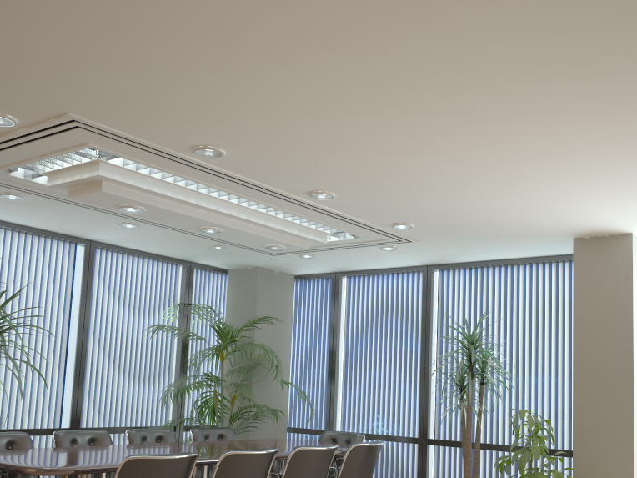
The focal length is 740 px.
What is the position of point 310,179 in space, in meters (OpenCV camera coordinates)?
(-0.06, -0.48, 6.05)

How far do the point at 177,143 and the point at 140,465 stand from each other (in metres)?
2.26

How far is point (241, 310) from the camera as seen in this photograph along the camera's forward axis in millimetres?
10487

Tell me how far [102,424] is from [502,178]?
6.00 meters

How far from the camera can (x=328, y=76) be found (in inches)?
161

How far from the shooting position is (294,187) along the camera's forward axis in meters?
6.29

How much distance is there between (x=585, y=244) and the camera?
7599 millimetres

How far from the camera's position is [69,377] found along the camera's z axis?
345 inches

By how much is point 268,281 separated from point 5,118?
596cm

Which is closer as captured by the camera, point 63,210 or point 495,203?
point 495,203

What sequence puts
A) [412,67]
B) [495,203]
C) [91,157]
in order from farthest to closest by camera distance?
[495,203], [91,157], [412,67]

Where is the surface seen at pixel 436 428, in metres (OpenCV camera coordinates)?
(1.52, 2.44, 9.28)

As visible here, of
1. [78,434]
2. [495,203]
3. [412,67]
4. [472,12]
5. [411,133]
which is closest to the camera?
[472,12]

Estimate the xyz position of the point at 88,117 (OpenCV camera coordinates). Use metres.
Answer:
(-1.49, -0.78, 4.90)

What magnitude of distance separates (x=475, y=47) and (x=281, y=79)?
3.59 feet

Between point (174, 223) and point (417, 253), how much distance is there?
3.18 m

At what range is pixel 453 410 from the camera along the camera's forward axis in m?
8.40

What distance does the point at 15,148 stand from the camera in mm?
5591

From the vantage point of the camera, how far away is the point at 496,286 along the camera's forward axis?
916 cm

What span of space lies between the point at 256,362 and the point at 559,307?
3.89 metres

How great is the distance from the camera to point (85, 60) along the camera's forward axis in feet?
13.3

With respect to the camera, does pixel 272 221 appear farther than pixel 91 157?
Yes

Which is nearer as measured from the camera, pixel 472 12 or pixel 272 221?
pixel 472 12
